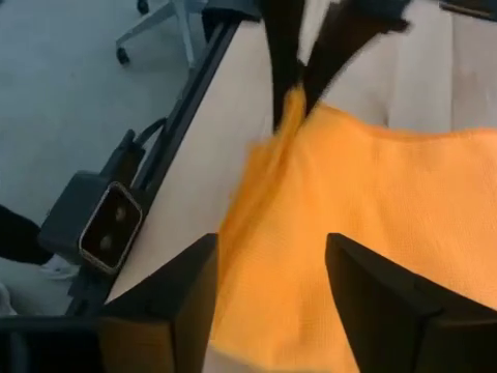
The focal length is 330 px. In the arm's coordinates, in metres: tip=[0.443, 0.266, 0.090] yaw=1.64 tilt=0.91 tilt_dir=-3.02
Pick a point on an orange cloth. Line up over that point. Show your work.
Orange cloth: at (421, 195)
Where the gripper would land: (274, 306)
Offset right in the picture ≈ 0.102 m
Offset up in the picture ≈ 0.072 m
Picture right, in the arm's axes = (cos(yaw), sin(yaw)) = (cos(1.64), sin(1.64)) = (-0.069, 0.998)
Picture up, in the arm's axes = (-sin(yaw), cos(yaw)) = (-0.998, -0.069)
Move = offset right × picture right + offset up × picture up = 0.102 × (-0.069, 0.998) + 0.072 × (-0.998, -0.069) = (-0.079, 0.097) m
Goal = tip + move = (0.443, 0.266) + (-0.079, 0.097) = (0.364, 0.363) m
Distance to move = √((-0.079)² + 0.097²) = 0.125 m
Lined up to begin with (within 0.02 m)? 0.125 ≥ 0.02, so no
